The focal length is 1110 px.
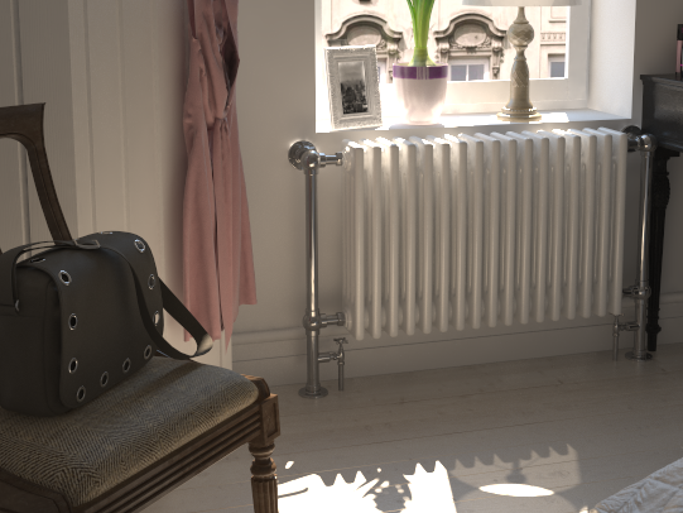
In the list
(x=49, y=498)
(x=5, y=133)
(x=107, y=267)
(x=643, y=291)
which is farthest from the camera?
(x=643, y=291)

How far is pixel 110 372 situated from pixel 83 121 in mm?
650

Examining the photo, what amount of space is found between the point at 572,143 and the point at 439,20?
0.57 m

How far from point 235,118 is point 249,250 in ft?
1.08

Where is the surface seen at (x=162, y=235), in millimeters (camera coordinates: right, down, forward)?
(-394, -47, 2458)

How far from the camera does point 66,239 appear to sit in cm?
200

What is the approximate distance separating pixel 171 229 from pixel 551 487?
3.32 feet

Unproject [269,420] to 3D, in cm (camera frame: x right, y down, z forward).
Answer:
(-12, 27, 190)

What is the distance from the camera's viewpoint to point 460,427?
282 cm

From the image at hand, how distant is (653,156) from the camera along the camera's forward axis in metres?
3.18

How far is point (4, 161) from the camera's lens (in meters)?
2.14

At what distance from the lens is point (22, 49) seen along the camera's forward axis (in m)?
2.10

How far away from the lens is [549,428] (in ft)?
9.23

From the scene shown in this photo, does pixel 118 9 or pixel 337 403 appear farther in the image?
pixel 337 403

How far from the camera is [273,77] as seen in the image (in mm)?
2904

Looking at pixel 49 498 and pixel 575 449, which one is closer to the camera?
pixel 49 498

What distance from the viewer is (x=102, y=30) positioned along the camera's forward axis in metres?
2.20

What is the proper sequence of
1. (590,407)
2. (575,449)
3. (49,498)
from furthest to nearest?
(590,407), (575,449), (49,498)

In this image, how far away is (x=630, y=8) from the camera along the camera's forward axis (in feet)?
10.4

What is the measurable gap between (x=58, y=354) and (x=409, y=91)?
5.49ft

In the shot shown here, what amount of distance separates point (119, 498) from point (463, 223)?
1586mm

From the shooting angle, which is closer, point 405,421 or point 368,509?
point 368,509

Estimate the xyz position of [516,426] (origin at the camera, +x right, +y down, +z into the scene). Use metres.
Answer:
(0.44, 0.42, 2.83)
